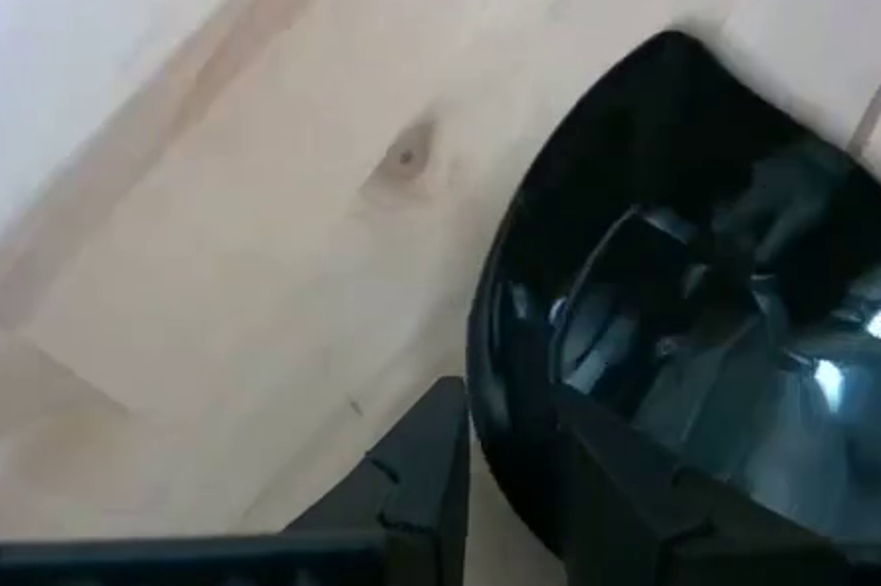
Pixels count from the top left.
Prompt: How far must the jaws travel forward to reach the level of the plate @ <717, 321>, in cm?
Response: Approximately 1 centimeter

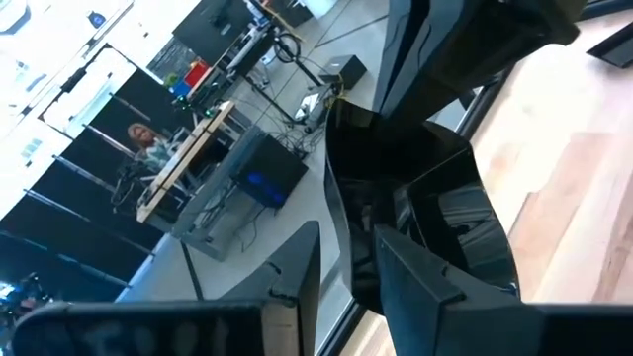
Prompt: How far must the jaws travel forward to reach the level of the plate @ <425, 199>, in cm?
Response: Approximately 4 centimeters

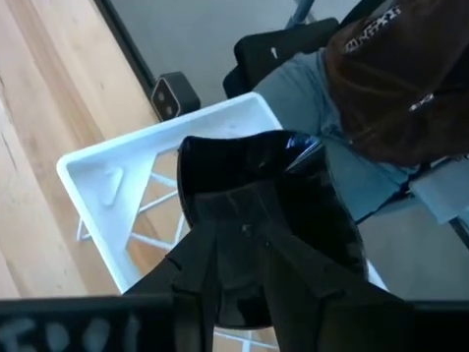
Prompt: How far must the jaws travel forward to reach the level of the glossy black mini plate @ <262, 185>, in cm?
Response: Approximately 8 centimeters

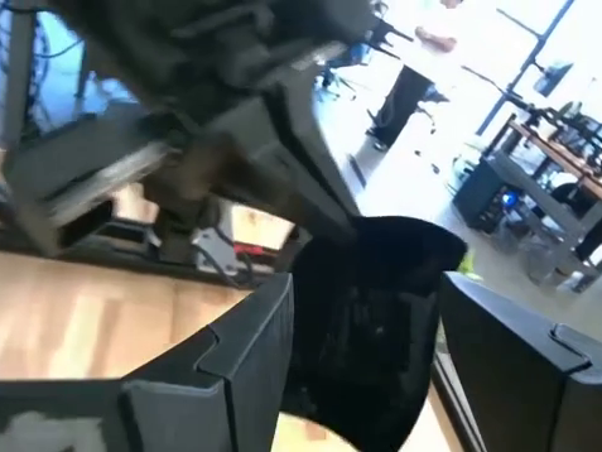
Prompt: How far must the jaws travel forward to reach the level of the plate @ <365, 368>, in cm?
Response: Approximately 5 centimeters

